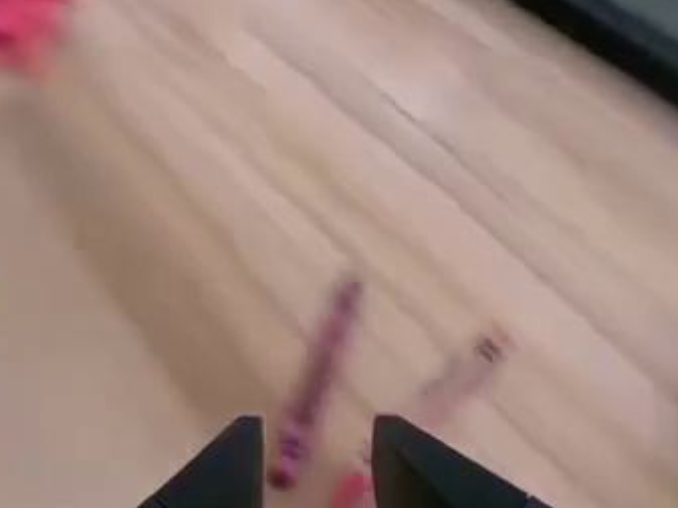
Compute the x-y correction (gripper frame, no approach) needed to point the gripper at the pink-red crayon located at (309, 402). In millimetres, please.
Move 5 millimetres to the right and 50 millimetres down.

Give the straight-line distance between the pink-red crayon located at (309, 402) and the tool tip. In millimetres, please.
My estimate: 122 millimetres.

